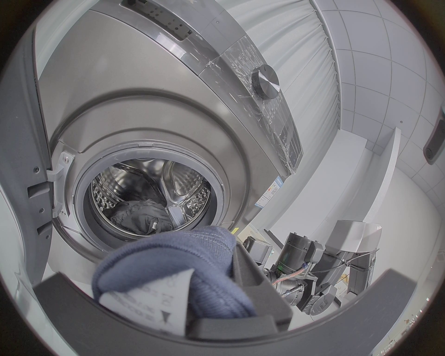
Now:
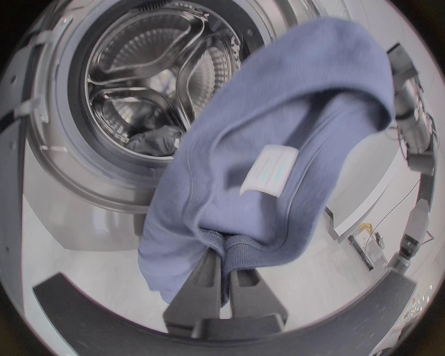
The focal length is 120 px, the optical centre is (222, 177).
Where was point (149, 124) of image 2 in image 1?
[138, 186]
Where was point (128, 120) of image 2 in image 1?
[121, 184]
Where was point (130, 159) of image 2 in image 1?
[119, 235]
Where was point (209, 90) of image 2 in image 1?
[189, 172]
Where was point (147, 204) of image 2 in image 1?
hidden
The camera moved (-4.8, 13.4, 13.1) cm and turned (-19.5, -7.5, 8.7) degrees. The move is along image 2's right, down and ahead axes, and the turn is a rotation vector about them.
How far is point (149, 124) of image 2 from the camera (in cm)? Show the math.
Same point in image 1: (138, 186)
Lens distortion: too large to triangulate
Depth ≈ 39.8 cm
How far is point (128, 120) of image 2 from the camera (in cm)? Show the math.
Same point in image 1: (121, 184)
Lens distortion: too large to triangulate
Depth ≈ 33.7 cm
